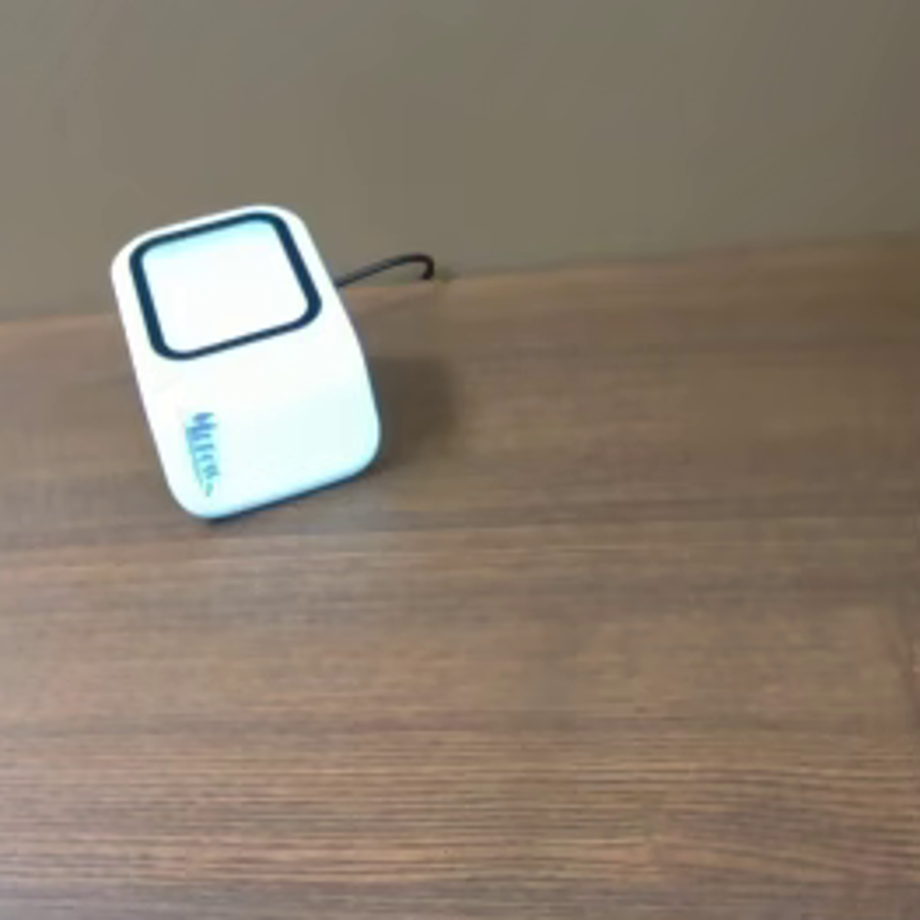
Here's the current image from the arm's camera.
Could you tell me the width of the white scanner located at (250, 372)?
8.9cm
